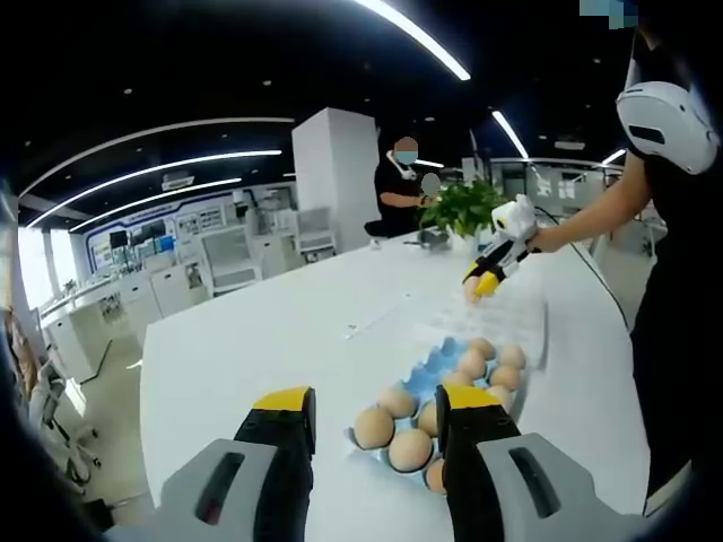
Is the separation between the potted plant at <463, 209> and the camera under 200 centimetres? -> Yes
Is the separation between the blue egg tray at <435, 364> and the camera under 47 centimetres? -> Yes
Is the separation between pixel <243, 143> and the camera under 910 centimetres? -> Yes
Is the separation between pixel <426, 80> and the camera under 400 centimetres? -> Yes
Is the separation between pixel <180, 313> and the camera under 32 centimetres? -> No
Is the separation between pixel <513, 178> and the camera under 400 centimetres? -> No
